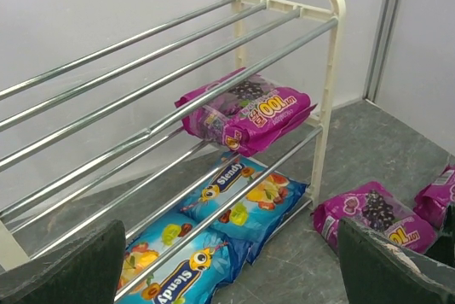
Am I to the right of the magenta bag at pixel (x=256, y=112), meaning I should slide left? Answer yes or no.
no

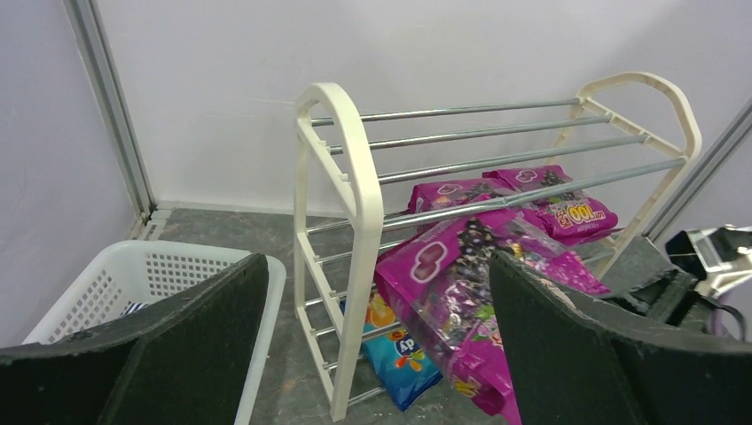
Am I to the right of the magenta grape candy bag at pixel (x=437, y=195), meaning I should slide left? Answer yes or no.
no

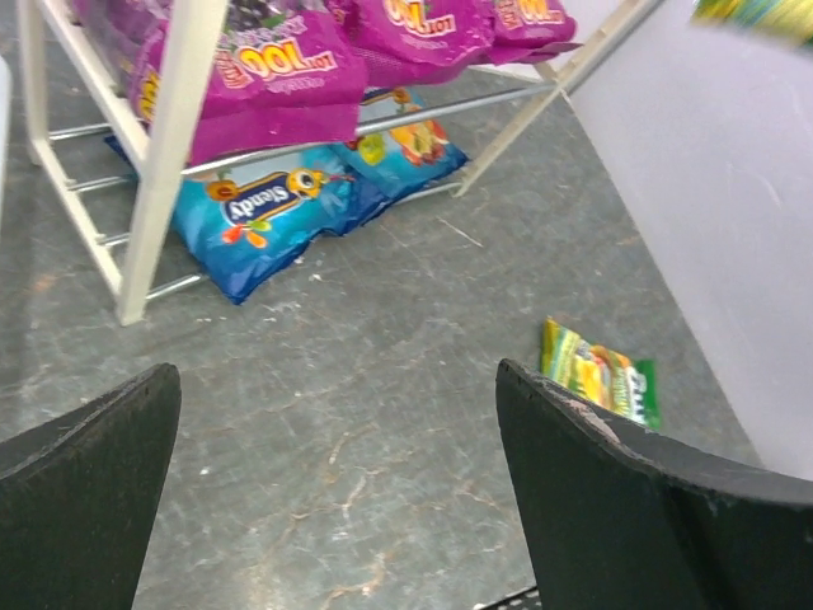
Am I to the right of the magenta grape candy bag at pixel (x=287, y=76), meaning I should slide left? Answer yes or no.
yes

